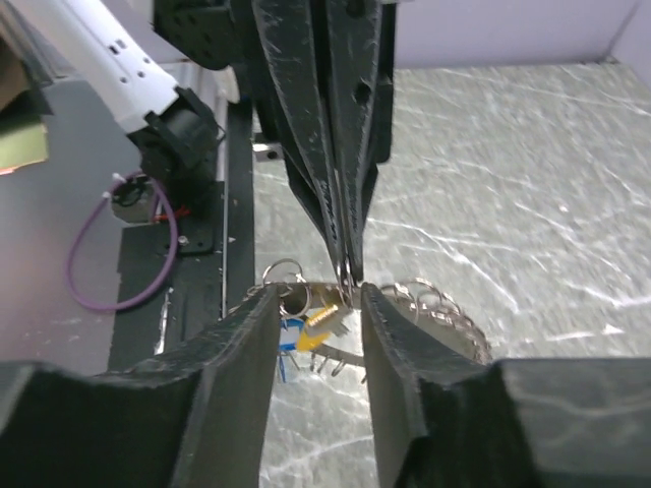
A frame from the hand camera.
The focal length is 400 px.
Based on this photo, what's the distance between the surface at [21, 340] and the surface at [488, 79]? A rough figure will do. 79 cm
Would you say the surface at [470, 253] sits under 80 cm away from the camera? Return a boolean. True
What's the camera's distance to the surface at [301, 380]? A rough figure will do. 43 cm
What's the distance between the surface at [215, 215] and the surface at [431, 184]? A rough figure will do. 31 cm
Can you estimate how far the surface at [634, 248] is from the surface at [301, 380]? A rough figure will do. 47 cm
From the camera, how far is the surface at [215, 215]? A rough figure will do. 53 cm
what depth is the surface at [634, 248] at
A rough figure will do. 53 cm
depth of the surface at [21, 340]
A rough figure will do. 43 cm
